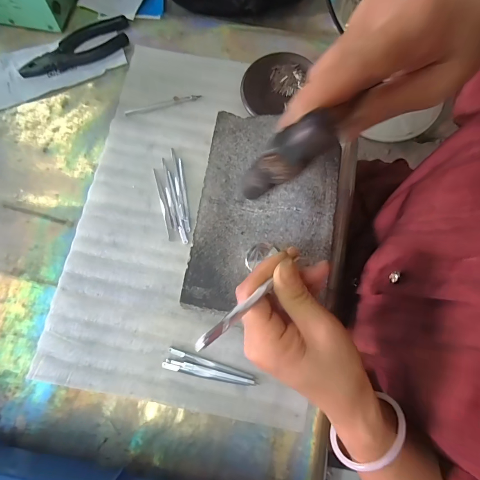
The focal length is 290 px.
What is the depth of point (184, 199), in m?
0.38
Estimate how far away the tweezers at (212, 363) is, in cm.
34.0
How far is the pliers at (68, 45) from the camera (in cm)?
42.6
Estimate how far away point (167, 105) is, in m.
0.40
